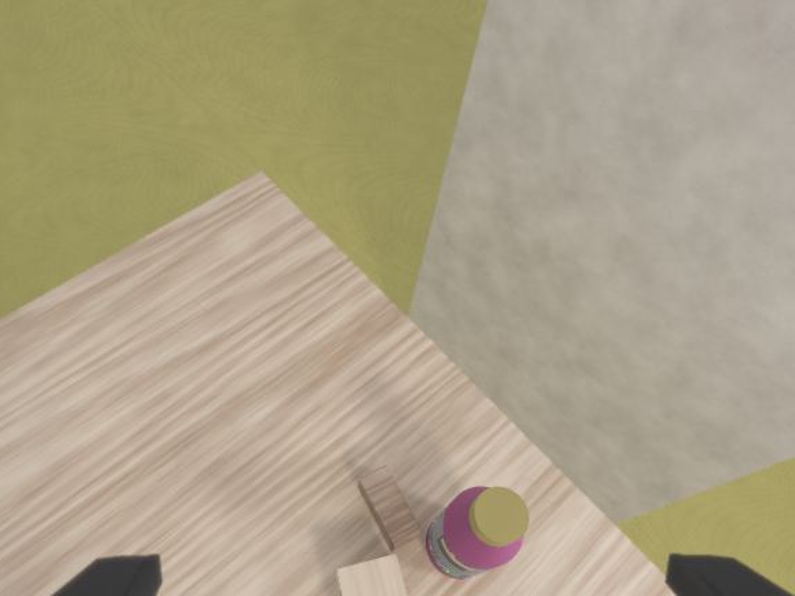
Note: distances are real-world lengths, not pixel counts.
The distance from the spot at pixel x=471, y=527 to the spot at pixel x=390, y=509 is 9.2cm.
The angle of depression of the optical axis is 58 degrees.
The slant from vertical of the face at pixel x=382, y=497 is 90 degrees.
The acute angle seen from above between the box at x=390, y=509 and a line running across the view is 60 degrees.
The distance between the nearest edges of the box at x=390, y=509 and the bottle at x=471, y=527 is 0.6cm.
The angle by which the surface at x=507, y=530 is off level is 0 degrees.
